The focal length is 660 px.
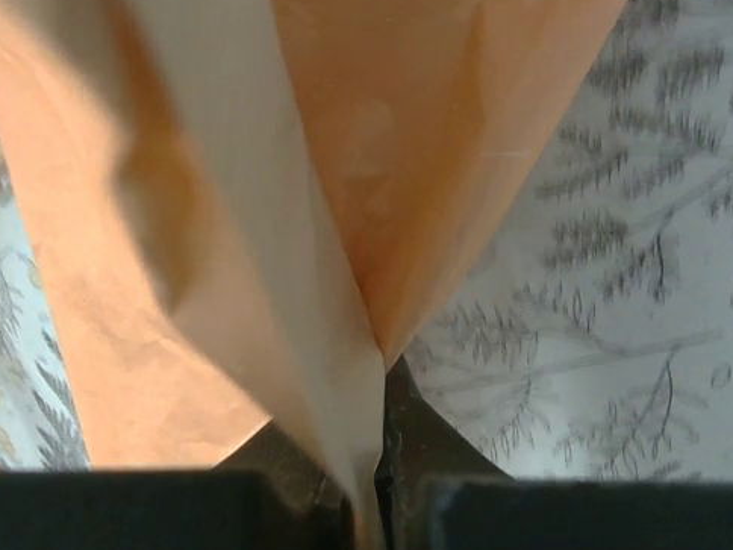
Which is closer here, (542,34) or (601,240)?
(542,34)

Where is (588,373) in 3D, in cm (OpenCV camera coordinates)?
(6.3, 2.8, 18.5)

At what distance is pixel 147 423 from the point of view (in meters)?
0.20

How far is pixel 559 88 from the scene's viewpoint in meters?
0.15

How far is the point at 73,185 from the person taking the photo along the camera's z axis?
0.19m

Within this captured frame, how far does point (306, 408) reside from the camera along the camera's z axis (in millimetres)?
103

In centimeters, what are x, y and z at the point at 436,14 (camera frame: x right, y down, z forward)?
(1.6, -6.0, 15.0)

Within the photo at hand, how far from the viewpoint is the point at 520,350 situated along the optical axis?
7.59 inches

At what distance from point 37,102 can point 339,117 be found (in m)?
0.10

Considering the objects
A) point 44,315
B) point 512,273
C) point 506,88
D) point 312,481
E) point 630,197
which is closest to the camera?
point 312,481

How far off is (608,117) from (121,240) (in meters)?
0.14

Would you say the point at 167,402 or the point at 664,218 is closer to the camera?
the point at 664,218

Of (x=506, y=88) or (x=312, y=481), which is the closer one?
(x=312, y=481)

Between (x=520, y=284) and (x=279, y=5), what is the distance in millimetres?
98

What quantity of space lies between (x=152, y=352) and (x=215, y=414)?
28 millimetres

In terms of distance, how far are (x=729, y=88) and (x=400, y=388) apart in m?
0.11

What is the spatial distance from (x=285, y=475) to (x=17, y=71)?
0.544 ft

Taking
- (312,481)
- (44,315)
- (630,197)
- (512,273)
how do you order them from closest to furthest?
1. (312,481)
2. (630,197)
3. (512,273)
4. (44,315)

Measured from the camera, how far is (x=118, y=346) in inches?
8.07

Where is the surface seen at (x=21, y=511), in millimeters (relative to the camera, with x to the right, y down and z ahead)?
(-17, 12, 32)

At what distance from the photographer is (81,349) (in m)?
0.21

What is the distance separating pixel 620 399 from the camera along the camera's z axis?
0.599 ft

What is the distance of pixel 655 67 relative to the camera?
155mm
